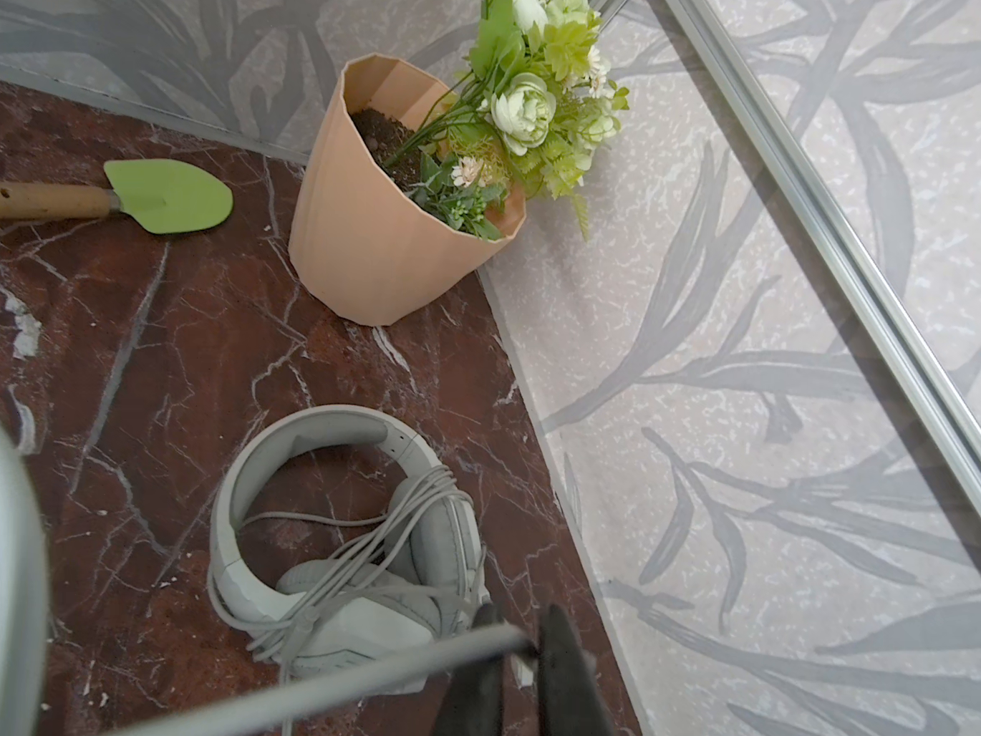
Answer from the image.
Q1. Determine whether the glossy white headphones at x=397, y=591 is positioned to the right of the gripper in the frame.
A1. nope

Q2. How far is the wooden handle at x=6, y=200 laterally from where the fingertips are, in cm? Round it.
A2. Around 34 cm to the left.

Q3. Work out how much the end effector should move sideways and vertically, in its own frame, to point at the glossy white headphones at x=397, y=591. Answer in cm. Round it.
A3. Go 7 cm to the left and 19 cm down.

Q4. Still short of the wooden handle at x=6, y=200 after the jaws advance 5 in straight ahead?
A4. yep

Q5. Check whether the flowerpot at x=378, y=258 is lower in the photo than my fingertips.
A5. Nope.

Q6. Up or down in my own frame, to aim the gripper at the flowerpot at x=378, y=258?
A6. In the gripper frame, the vertical direction toward the flowerpot at x=378, y=258 is down.

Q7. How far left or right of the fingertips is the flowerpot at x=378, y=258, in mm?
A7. About 115 mm to the left, I think.

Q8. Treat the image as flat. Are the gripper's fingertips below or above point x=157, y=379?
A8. The gripper's fingertips appear below point x=157, y=379 in the image.

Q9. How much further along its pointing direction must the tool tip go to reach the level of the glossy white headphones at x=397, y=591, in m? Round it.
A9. About 0.16 m along the axis.

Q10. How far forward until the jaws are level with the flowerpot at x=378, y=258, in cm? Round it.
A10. About 35 cm.

